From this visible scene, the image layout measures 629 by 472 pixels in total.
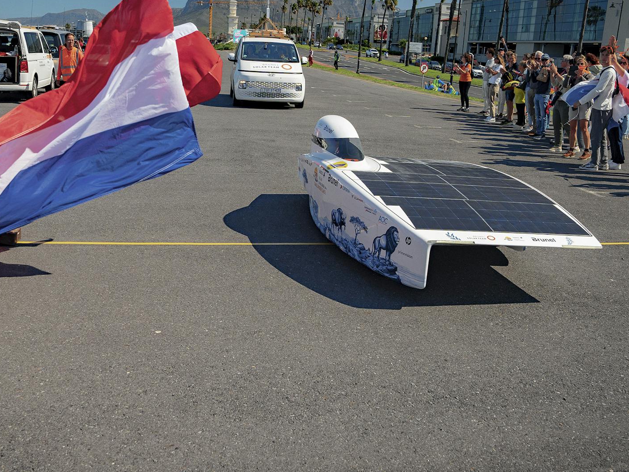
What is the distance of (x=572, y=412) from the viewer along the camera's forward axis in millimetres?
4008

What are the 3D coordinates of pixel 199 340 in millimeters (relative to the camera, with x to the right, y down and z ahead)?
(-836, 758, 4570)

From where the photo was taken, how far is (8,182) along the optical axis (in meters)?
4.42

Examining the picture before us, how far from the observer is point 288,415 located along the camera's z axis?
12.2 feet

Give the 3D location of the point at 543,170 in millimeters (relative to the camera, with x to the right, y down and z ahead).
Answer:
(4225, -1222, 12180)

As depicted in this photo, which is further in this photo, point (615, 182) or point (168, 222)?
point (615, 182)

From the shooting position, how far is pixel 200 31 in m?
5.11

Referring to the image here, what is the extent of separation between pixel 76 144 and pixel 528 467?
3.67 m

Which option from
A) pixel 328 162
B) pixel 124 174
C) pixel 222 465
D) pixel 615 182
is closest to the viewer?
pixel 222 465

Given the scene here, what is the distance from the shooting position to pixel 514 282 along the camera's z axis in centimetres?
621

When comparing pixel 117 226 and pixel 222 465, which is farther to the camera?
pixel 117 226

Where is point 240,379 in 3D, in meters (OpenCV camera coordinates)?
(-0.48, 0.92, 4.06)

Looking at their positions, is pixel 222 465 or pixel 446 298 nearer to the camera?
pixel 222 465

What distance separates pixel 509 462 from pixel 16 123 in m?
4.09

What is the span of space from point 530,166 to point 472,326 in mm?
8096

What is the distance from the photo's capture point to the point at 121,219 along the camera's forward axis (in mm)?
7653

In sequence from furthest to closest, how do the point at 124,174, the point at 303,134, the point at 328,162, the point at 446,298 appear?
1. the point at 303,134
2. the point at 328,162
3. the point at 446,298
4. the point at 124,174

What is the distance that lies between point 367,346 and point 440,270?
1.88m

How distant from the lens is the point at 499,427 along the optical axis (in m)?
3.77

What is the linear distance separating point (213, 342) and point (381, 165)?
3.33 metres

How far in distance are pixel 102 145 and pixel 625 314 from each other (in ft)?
14.9

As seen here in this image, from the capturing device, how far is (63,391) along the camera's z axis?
3763mm

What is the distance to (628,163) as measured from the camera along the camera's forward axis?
13.5 metres
